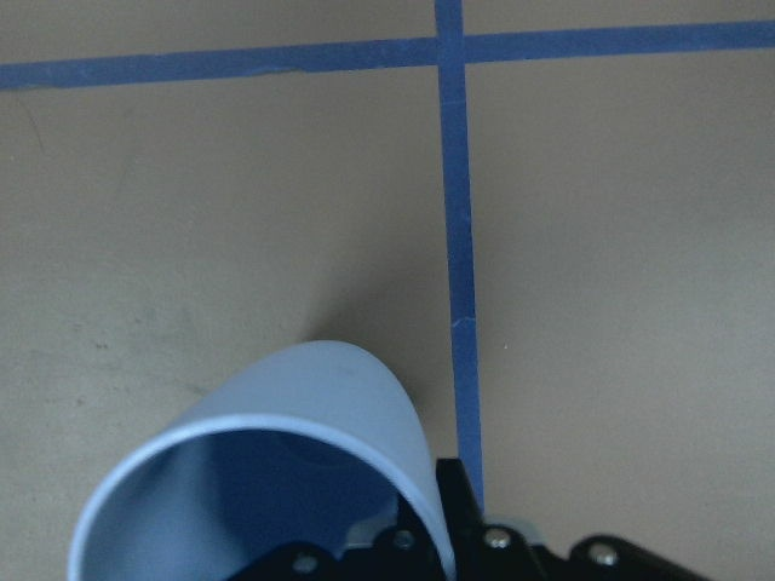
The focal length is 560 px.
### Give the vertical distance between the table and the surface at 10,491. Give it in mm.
0 millimeters

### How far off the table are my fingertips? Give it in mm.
67 millimeters

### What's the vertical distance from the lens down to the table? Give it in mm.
214 millimeters

